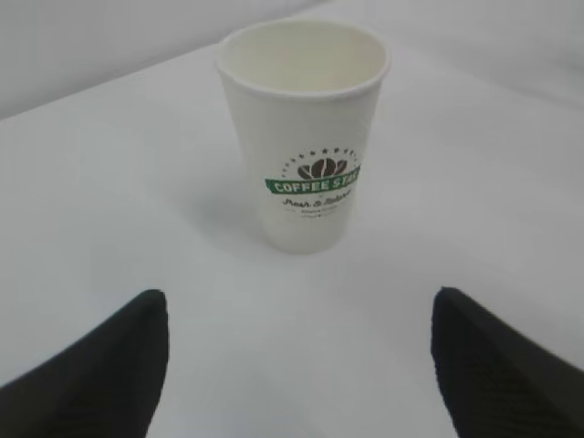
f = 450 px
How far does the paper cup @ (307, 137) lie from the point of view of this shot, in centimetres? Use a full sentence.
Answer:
The estimated depth of the paper cup @ (307, 137) from the camera is 20.9 centimetres.
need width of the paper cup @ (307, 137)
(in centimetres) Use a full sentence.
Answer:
Measured across, the paper cup @ (307, 137) comes to 7.2 centimetres.
